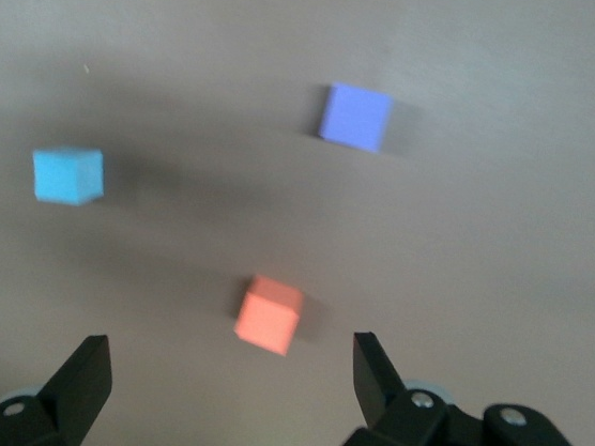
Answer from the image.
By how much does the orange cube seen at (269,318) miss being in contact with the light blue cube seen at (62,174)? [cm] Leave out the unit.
23
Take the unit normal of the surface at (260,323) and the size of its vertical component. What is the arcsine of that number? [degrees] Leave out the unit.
88
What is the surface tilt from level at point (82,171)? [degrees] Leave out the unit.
87
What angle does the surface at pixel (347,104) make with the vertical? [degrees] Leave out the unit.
87
